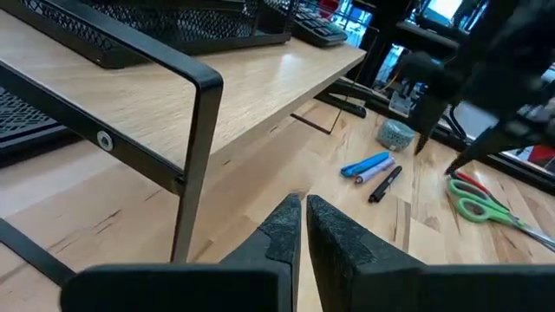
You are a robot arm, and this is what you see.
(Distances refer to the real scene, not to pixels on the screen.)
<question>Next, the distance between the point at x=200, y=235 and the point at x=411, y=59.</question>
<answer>295 mm</answer>
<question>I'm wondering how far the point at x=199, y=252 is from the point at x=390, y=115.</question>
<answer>567 mm</answer>
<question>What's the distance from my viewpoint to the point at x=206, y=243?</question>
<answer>242 mm</answer>
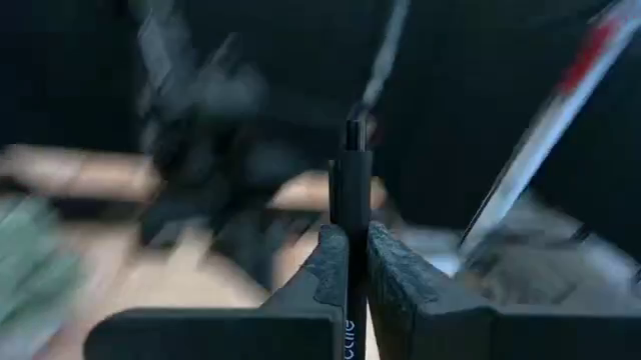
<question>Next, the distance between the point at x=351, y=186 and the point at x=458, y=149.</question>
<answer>1476 mm</answer>
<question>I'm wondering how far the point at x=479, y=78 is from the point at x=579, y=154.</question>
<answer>888 mm</answer>
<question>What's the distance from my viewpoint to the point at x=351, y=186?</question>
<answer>101 mm</answer>
